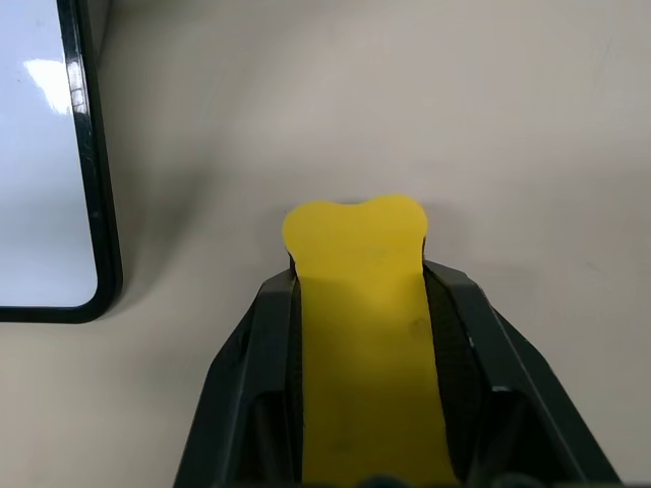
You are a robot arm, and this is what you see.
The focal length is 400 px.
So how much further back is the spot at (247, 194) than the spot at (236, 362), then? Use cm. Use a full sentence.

The depth offset of the spot at (247, 194) relative to the spot at (236, 362) is 4.1 centimeters.

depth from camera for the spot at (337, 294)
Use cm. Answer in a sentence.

The distance between the camera and the spot at (337, 294) comes out to 8.9 centimeters.

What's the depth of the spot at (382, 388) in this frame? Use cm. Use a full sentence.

The camera is separated from the spot at (382, 388) by 8.5 centimeters.

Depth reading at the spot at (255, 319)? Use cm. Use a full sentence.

Along the camera's viewing axis, the spot at (255, 319) is 7.5 centimeters out.

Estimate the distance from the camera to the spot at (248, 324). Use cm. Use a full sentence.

The photo places the spot at (248, 324) at a depth of 7.6 centimeters.

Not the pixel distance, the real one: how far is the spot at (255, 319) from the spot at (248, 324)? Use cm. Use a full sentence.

The segment joining the spot at (255, 319) and the spot at (248, 324) has a length of 0.2 centimeters.

